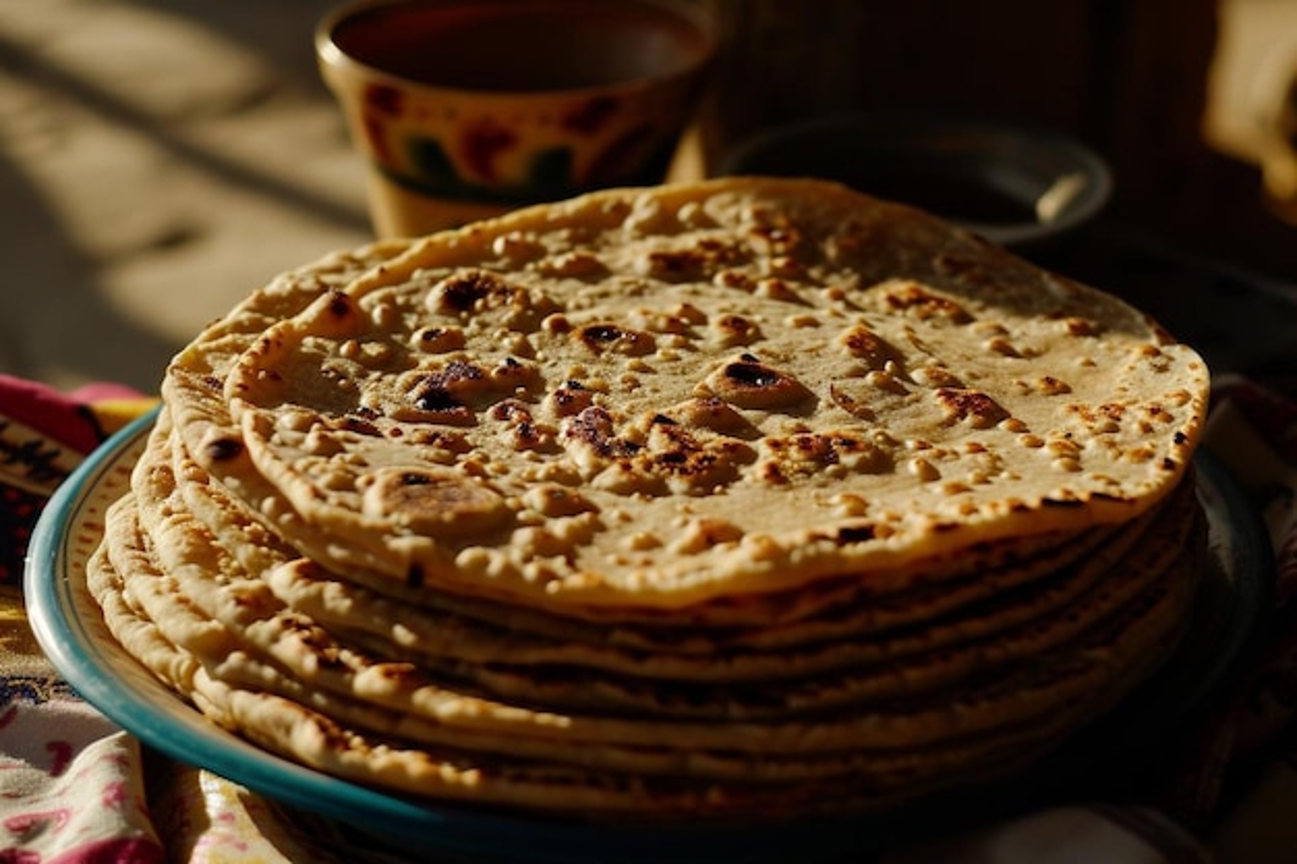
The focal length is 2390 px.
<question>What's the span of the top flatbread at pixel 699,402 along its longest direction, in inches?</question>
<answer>Around 8 in.</answer>
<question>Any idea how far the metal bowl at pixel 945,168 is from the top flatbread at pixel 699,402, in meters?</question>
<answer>Around 0.27 m.</answer>
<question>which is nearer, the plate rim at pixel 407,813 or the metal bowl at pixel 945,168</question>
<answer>The plate rim.</answer>
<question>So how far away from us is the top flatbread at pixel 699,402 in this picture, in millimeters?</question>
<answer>Around 492 mm.</answer>
